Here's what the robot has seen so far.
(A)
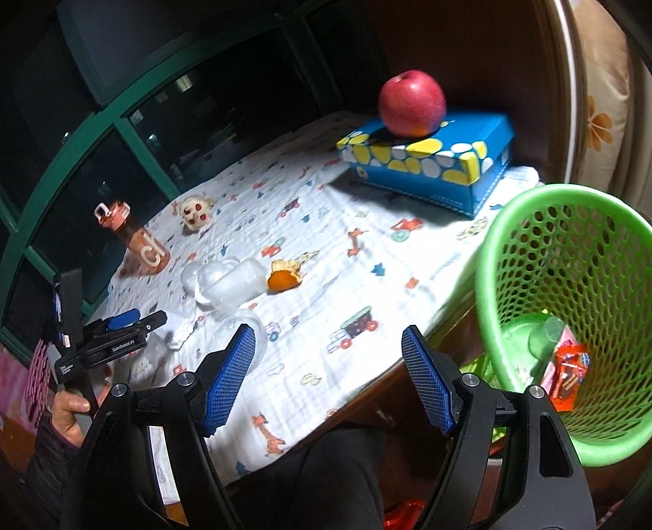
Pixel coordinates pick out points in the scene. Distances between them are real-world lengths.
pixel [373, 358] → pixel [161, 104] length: 82.9 cm
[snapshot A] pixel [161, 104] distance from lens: 51.4 cm
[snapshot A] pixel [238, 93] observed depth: 62.2 cm
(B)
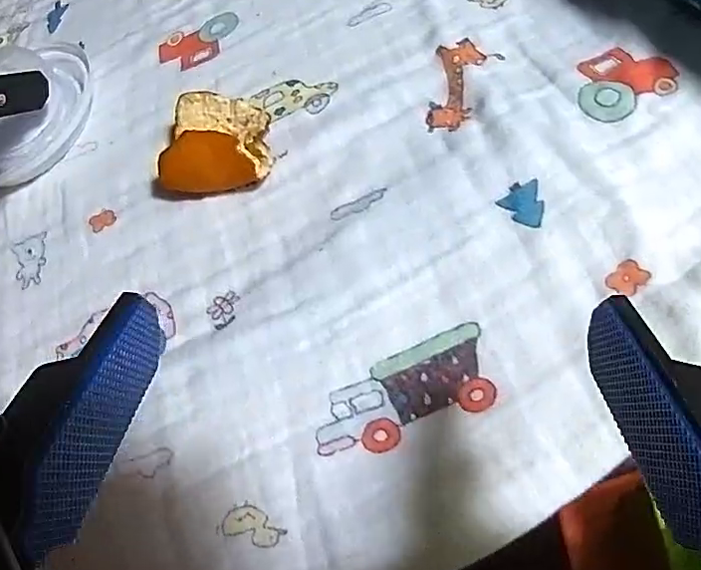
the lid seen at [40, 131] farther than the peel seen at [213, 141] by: 4.5 cm
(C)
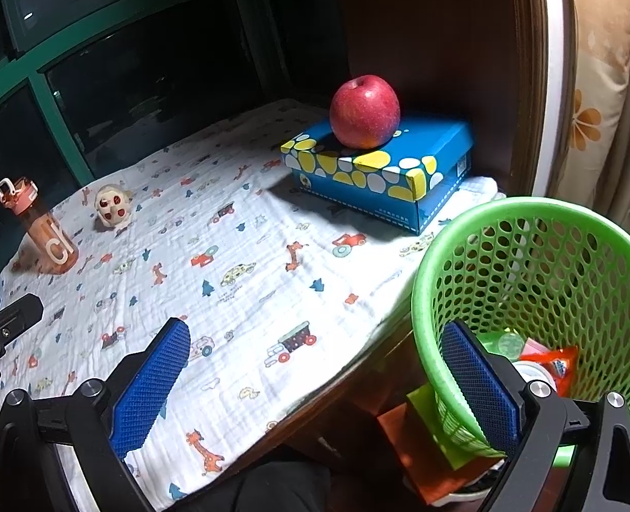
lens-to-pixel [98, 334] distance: 36.2 cm
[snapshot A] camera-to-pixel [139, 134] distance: 52.2 cm
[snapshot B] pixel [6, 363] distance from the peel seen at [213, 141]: 12.9 cm
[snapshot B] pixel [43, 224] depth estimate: 25.5 cm
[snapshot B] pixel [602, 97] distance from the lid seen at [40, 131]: 25.3 cm
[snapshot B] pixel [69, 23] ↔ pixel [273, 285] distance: 24.1 cm
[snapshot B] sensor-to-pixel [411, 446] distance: 17.6 cm
